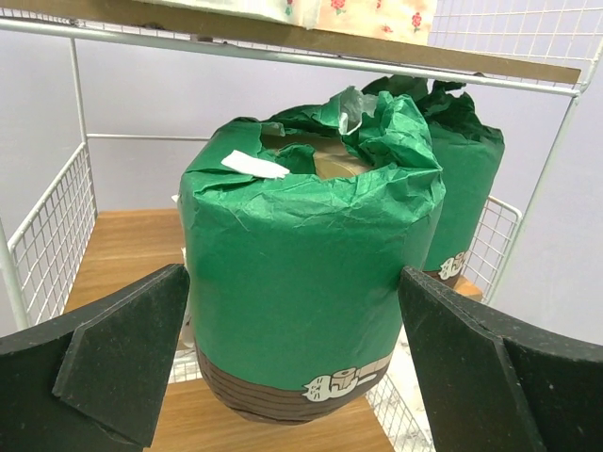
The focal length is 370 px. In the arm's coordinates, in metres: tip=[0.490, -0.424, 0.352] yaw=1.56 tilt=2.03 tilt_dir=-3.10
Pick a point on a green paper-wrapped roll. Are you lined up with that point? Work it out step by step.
Green paper-wrapped roll: pixel (296, 256)
Where the gripper would land if lowered vertically: (288, 276)
Gap right in the image ~ 0.002 m
Gap up in the image ~ -0.015 m (measured parallel to the ground, though from here the point appears above the landing spot)
Image right, in the arm's axes = (cos(yaw), sin(yaw)) = (cos(1.56), sin(1.56)) = (0.011, 1.000)
Image up, in the arm's axes = (-sin(yaw), cos(yaw)) = (-1.000, 0.011)
Move = gap right * image right + gap up * image up = 0.002 * (0.011, 1.000) + (-0.015) * (-1.000, 0.011) = (0.015, 0.002) m
New position = tip + move = (0.490, -0.424) + (0.015, 0.002) = (0.505, -0.422) m
Length of the move = sqrt(0.015**2 + 0.002**2) = 0.015 m
Lined up (within 0.02 m)? 0.015 < 0.02, so yes
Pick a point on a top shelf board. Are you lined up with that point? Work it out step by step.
Top shelf board: pixel (250, 30)
Where the gripper would land if lowered vertically: (288, 276)
Gap right in the image ~ -0.024 m
Gap up in the image ~ 0.036 m
Image right, in the arm's axes = (cos(yaw), sin(yaw)) = (cos(1.56), sin(1.56)) = (0.011, 1.000)
Image up, in the arm's axes = (-sin(yaw), cos(yaw)) = (-1.000, 0.011)
Move = gap right * image right + gap up * image up = -0.024 * (0.011, 1.000) + 0.036 * (-1.000, 0.011) = (-0.036, -0.024) m
New position = tip + move = (0.490, -0.424) + (-0.036, -0.024) = (0.454, -0.448) m
Length of the move = sqrt((-0.036)**2 + (-0.024)**2) = 0.043 m
Lined up (within 0.02 m)? 0.043 >= 0.02, so no
